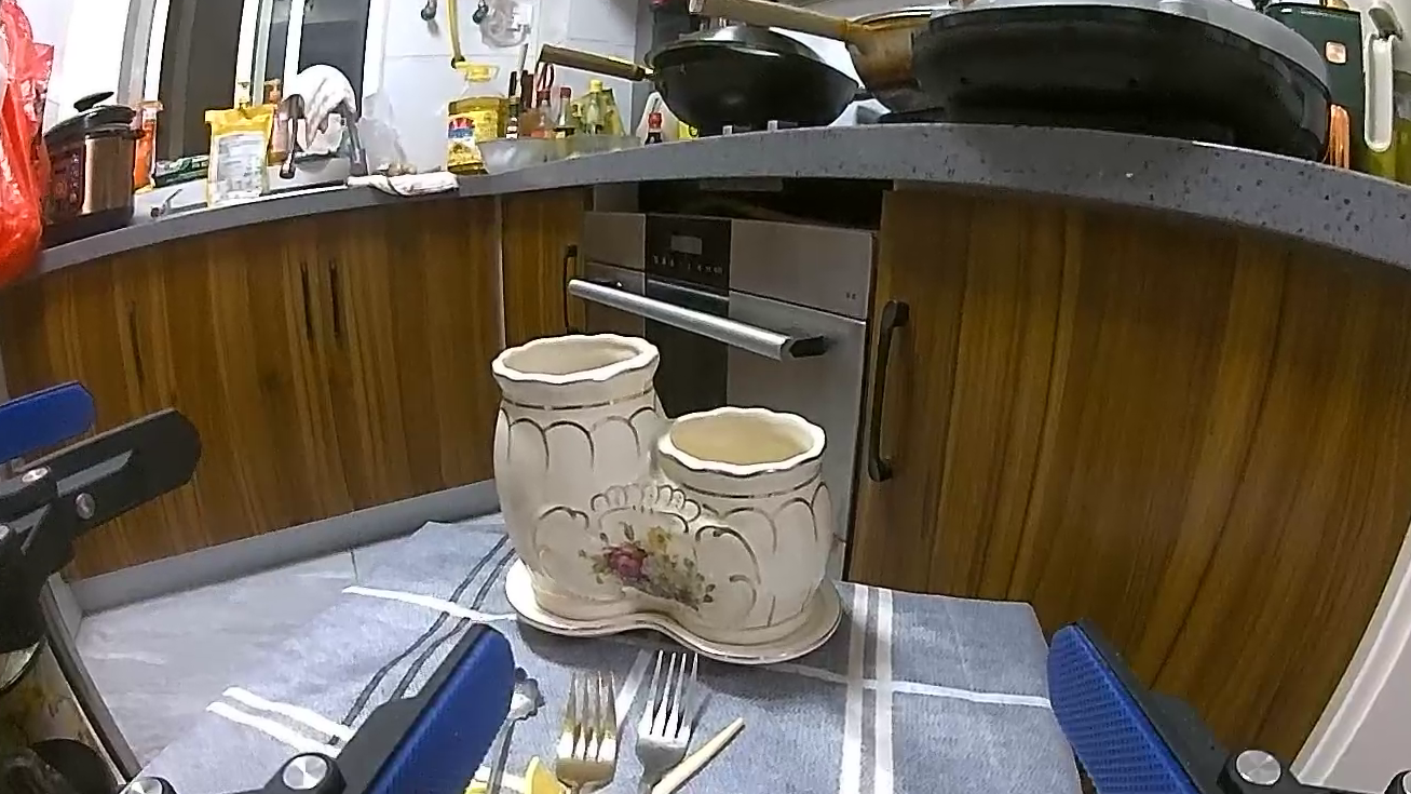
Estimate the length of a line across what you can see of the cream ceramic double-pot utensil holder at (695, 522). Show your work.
Real size ≈ 16.0 cm
Edge pixels: (499, 493), (829, 493)
Apparent size = 829 − 499 = 330 px
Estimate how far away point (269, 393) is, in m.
1.052
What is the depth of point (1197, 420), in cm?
34.2
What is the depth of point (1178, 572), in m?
0.366
